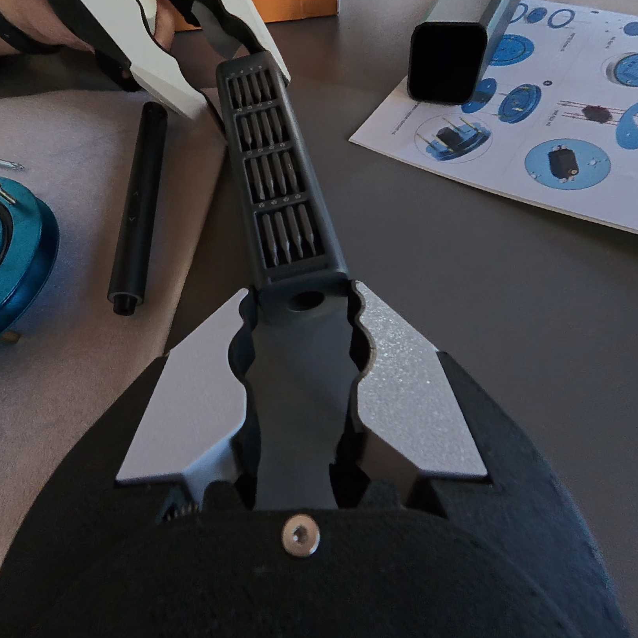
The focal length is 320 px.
[request] Kindly provide the distance between the point at (17, 41) and the point at (213, 128).
A: 39.5cm B: 18.2cm C: 86.0cm
[reply] B
[request] Kindly provide the distance between the point at (602, 554) and the point at (90, 130).
A: 37.2cm B: 180.1cm C: 81.9cm
[reply] A
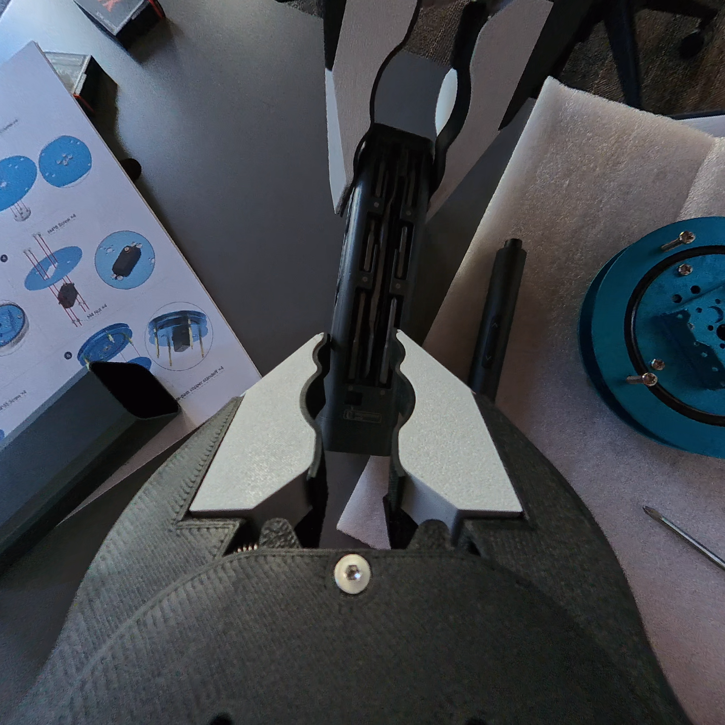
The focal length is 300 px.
[request] Kindly provide the distance between the point at (221, 458) and the point at (457, 203).
A: 9.4cm B: 20.0cm
[reply] B
[request] Kindly provide the distance between the point at (65, 397) and the point at (663, 437).
A: 29.9cm B: 58.6cm
[reply] A
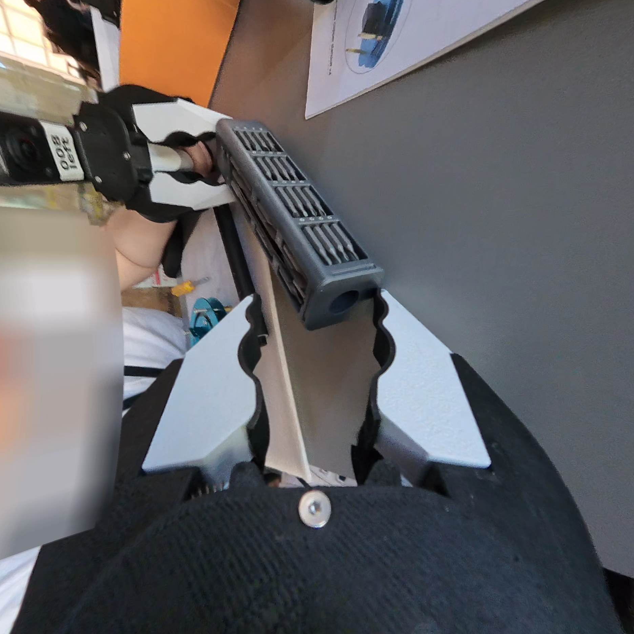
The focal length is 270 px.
[request] Kindly provide the distance between the point at (386, 314) and the point at (536, 113).
A: 8.6cm B: 4.9cm C: 15.0cm
[reply] A
[request] Kindly provide the distance between the point at (117, 187) and the point at (364, 461).
A: 45.0cm B: 30.3cm
[reply] B
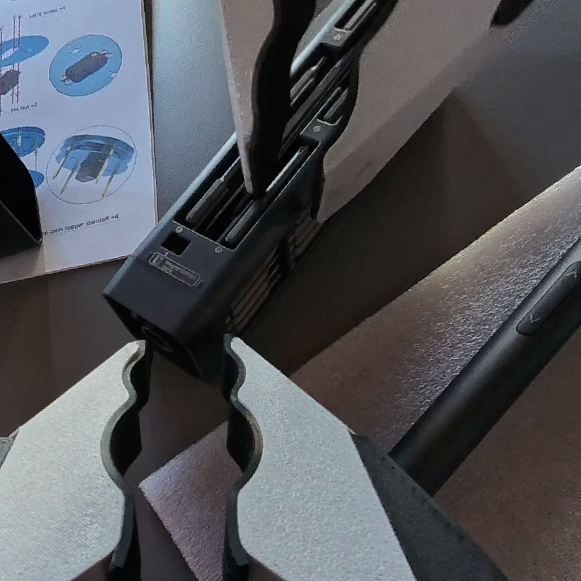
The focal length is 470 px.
[request] Kindly provide the distance between the point at (479, 265) and the point at (476, 223).
A: 0.9cm B: 2.0cm
[reply] B
[request] Kindly provide the distance between the point at (559, 308) and the point at (171, 480).
A: 7.2cm B: 13.1cm
[reply] B
